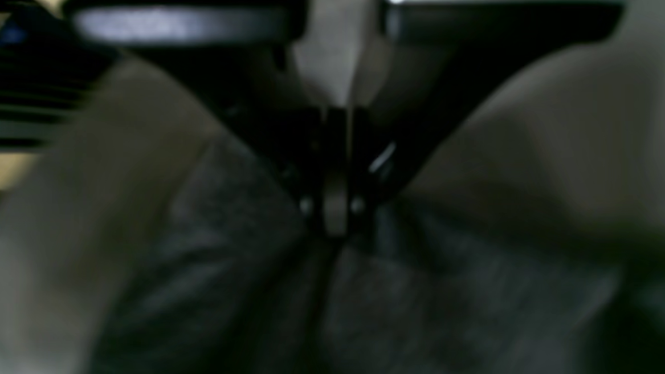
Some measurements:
1. camera to pixel 20,292 distance pls
Measure in cm. Format: JSON
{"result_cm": 16.5}
2. I'd like the distance from the camera to pixel 52,252. Measure in cm. Format: JSON
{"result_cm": 16.0}
3. In the actual world, pixel 5,227 is how far from pixel 41,253? Measure in cm. Format: JSON
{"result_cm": 2.8}
4. Give me the range from the camera to pixel 41,253. Measure in cm. Format: JSON
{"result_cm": 16.1}
5. Checking: how far is pixel 36,226 from my camera right now? Measure in cm. Format: JSON
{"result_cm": 16.1}
6. What's the distance from my viewpoint to pixel 23,203? Measure in cm. Format: JSON
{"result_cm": 16.1}
